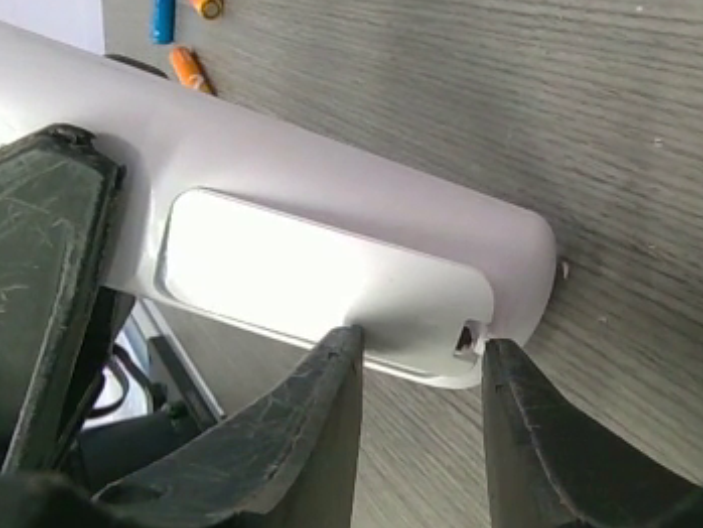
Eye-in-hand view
Tell me the distance between the surface at column 631, row 327 and the surface at column 333, row 196.
Options: 6.1 cm | 10.9 cm | 3.4 cm
6.1 cm
Tell me the distance between the surface at column 450, row 250 and the surface at column 641, row 198.
Options: 1.7 cm | 0.4 cm | 0.8 cm | 3.6 cm
3.6 cm
Tell me the distance between the surface at column 341, row 47 and the surface at column 589, row 89.
Options: 25.5 cm | 39.1 cm | 10.9 cm | 16.7 cm
10.9 cm
How far does the camera sit from the surface at column 450, row 250?
Options: 14.3 cm | 20.4 cm
14.3 cm
Let me know the depth of the surface at column 589, row 89.
Options: 14.6 cm | 7.3 cm
14.6 cm
please estimate depth for the surface at column 607, row 347
Options: 15.1 cm | 22.9 cm
15.1 cm
distance from camera to the surface at column 641, row 198?
Options: 13.8 cm | 21.2 cm | 5.8 cm | 9.0 cm
13.8 cm
please estimate depth for the surface at column 631, row 327
Options: 67.9 cm | 14.4 cm | 24.2 cm | 40.5 cm
14.4 cm
